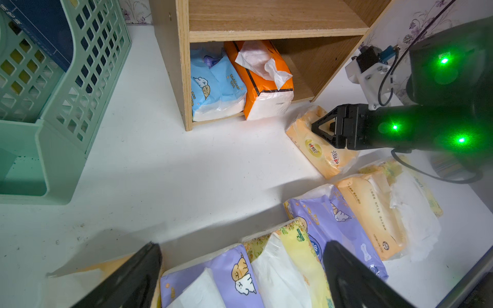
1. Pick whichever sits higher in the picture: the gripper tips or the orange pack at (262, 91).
The orange pack at (262, 91).
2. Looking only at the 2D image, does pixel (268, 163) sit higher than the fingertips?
Yes.
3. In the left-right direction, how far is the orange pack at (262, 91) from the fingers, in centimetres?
Right 3.2 centimetres.
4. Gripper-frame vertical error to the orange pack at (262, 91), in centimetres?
Up 4.2 centimetres.
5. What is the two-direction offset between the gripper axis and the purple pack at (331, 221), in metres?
Right 0.129 metres; down 0.112 metres.
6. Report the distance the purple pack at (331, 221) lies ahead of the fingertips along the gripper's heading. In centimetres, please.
12.0 centimetres.
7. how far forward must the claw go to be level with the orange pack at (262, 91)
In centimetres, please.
23.8 centimetres.
